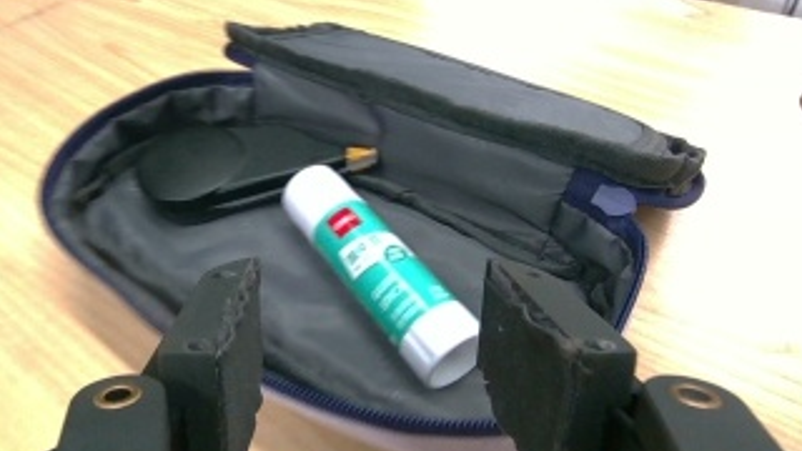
**The glue stick at 377,271 to the case at 550,224, how far in metres? Reply in plain English.**
They're about 0.072 metres apart.

**open gripper how much for the glue stick at 377,271 in metres? Reply in plain English.**
That'd be about 0.025 metres.

